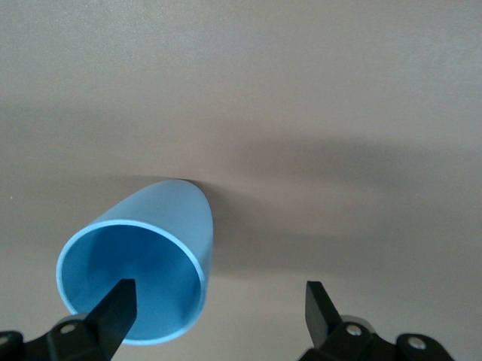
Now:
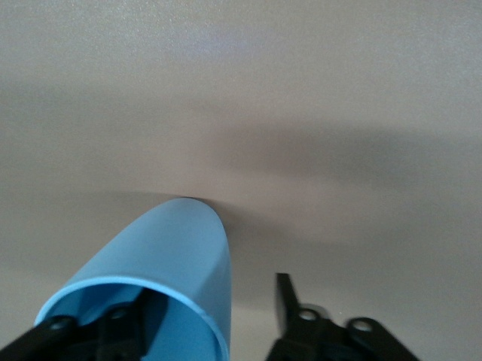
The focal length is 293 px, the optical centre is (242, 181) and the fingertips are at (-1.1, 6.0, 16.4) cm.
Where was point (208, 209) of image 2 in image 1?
[196, 189]
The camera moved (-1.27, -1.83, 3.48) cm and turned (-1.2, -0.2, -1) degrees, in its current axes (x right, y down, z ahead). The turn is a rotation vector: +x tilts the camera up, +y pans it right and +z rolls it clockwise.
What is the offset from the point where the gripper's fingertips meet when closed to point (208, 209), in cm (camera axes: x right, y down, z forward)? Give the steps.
Match in image 1: (196, 189)
Lens distortion: small
Without the rotation = (196, 189) rotated by (1.2, 0.2, 1) degrees = (197, 182)
Parallax in y = 182 - 209 = -27 px
Pixels from centre = 182 - 181 = 1 px
Depth = (focal length * move down - pixels from centre * move ahead) / parallax = (293 * (-1.83) - 1 * 3.48) / (-27) = (-536.19 - 3.48) / (-27) = -539.67 / (-27) = 20.0 cm
Right of the camera = (x - centre x) * depth / focal length = (208 - 242) * 20.0 / 293 = -2.3 cm
Down from the camera = (y - centre y) * depth / focal length = (209 - 181) * 20.0 / 293 = 1.9 cm
From the fingertips = (right, down, depth) - fingertips = (-2.3, 1.9, 20.0) - (-1.1, 6.0, 16.4) = (-1.2, -4.1, 3.6) cm
Between the fingers? no
